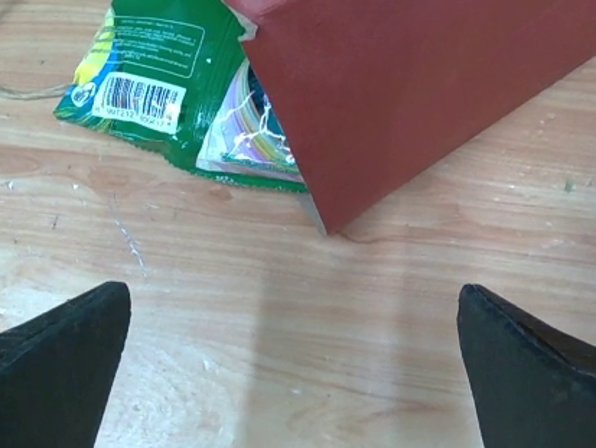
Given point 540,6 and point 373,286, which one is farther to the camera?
point 373,286

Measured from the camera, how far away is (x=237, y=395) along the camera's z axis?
21.5 cm

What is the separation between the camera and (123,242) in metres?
0.235

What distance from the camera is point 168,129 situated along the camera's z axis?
0.714 ft

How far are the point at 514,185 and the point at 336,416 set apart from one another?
0.380 ft

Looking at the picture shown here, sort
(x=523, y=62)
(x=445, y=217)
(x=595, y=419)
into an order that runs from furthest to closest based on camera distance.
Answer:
(x=445, y=217) → (x=523, y=62) → (x=595, y=419)

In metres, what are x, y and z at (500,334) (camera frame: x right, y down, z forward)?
(0.042, 0.023, 0.116)

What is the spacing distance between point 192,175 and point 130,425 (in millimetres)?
102

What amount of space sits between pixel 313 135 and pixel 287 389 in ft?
0.334

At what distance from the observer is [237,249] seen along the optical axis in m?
0.230

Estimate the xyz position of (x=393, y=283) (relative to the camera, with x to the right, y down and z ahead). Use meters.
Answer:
(0.038, 0.024, 0.220)

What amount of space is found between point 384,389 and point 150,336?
3.69 inches

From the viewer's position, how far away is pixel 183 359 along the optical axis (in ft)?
0.723

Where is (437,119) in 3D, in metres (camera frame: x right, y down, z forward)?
(0.050, -0.037, 0.199)

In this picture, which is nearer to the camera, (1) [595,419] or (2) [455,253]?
(1) [595,419]

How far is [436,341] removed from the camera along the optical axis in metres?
0.213

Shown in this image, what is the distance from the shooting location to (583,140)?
228 millimetres

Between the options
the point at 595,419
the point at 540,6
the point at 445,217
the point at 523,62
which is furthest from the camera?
the point at 445,217

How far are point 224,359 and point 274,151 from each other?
8.3 centimetres

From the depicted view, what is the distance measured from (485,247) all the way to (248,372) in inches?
4.13

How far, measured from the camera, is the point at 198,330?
0.731ft

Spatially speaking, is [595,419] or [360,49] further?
[360,49]

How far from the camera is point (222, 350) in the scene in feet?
0.722
